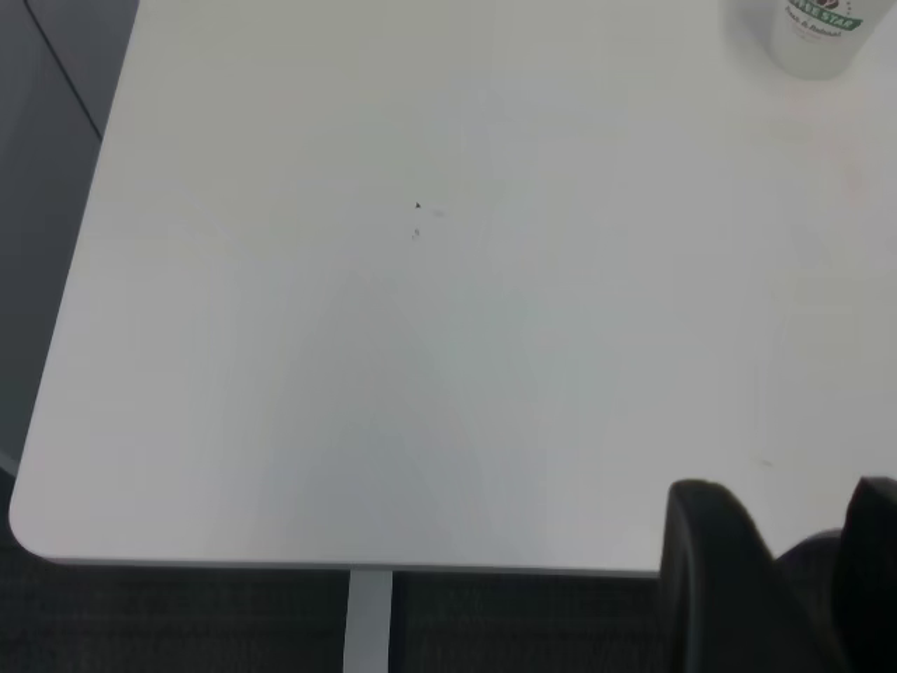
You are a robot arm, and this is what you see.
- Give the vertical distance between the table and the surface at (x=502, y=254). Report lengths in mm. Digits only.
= 0
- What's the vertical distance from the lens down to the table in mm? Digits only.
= 469
